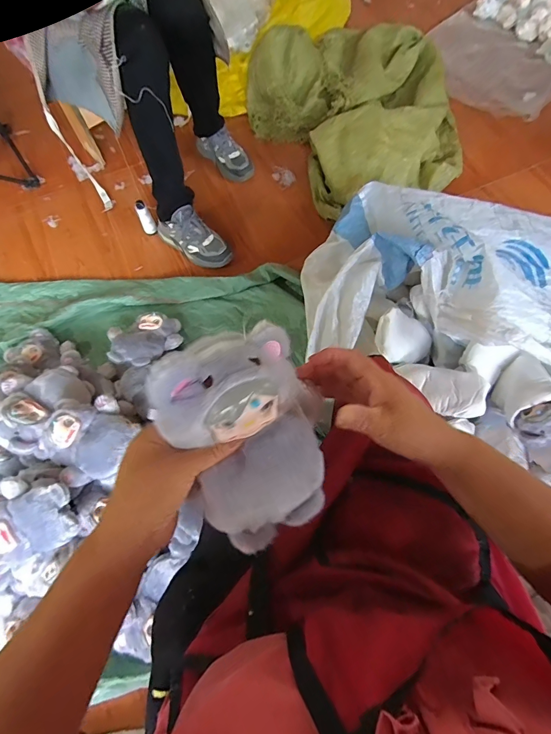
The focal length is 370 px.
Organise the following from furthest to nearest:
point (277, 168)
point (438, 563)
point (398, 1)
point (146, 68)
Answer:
point (398, 1) > point (277, 168) > point (146, 68) > point (438, 563)

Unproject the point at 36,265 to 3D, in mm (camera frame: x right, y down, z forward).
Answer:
(-710, -301, 1101)

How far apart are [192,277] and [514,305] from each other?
0.786m

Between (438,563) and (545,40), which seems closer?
(438,563)

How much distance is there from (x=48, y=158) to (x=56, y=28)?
0.495 meters

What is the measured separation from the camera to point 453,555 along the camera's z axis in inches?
16.45

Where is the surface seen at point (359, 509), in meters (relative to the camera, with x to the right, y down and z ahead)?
(0.099, 0.168, 0.436)

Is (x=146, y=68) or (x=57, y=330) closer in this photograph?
(x=146, y=68)

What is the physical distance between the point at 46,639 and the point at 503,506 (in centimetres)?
36.7

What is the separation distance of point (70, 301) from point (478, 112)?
1415mm

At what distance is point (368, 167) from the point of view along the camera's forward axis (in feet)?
3.408

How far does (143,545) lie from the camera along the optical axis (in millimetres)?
280

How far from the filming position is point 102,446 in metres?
0.737

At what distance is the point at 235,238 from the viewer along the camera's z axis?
1.095 metres

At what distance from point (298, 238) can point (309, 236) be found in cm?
3.2

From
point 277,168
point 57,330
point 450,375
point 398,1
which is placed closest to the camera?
point 450,375

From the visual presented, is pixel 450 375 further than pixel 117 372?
No

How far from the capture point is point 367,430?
1.018ft

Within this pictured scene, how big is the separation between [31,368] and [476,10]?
79.01 inches

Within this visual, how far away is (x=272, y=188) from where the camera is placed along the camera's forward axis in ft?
3.932

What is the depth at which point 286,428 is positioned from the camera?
1.088ft

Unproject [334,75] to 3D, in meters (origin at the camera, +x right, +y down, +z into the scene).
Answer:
(0.195, -0.973, 1.235)

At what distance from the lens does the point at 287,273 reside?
1.007m
